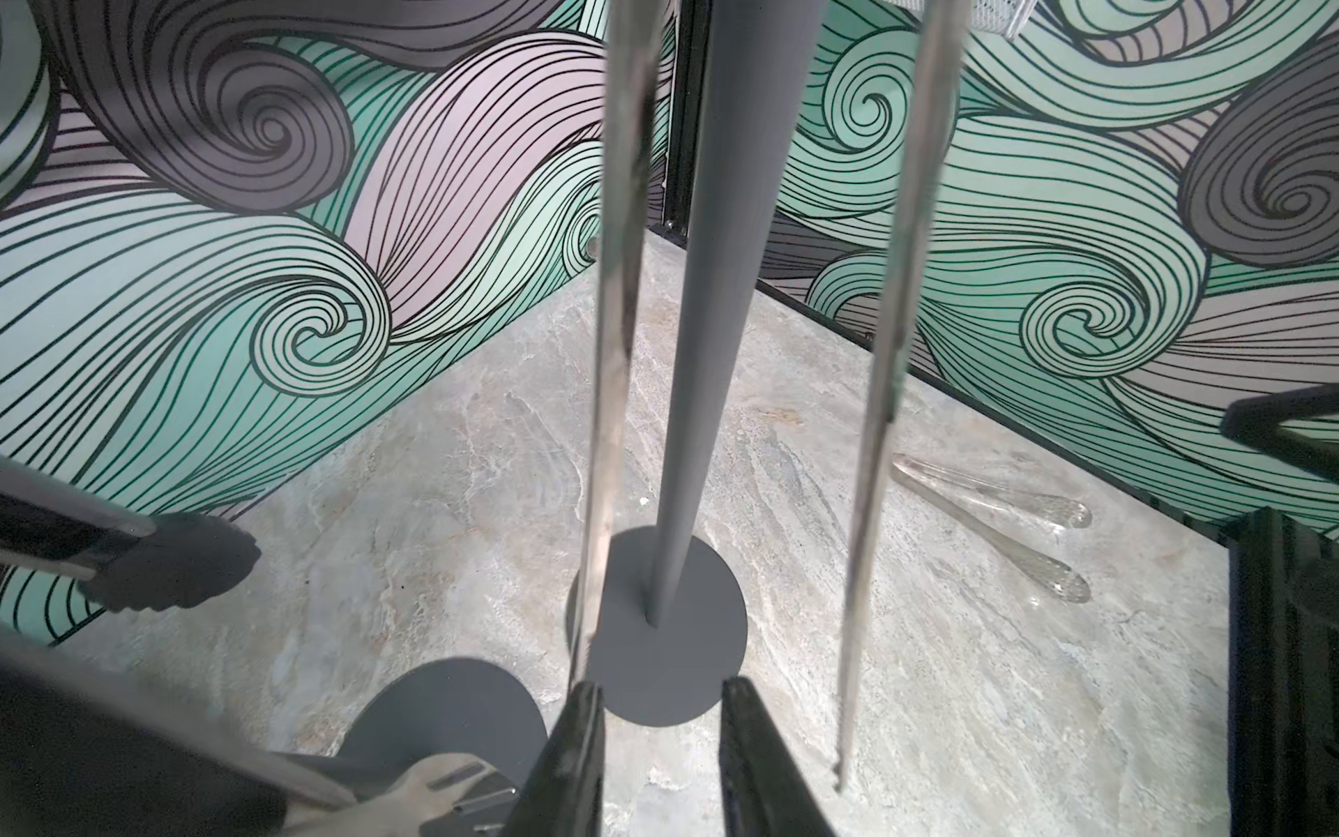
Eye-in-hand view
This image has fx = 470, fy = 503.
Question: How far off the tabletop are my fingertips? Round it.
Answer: 28 centimetres

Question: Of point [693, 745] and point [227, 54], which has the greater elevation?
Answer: point [227, 54]

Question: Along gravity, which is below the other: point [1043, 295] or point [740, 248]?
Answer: point [1043, 295]

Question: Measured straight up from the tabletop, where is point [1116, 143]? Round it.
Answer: 22 centimetres

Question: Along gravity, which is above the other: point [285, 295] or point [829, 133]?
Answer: point [829, 133]

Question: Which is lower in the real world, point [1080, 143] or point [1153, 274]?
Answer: point [1153, 274]

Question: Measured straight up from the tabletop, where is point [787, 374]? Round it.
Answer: 0 centimetres

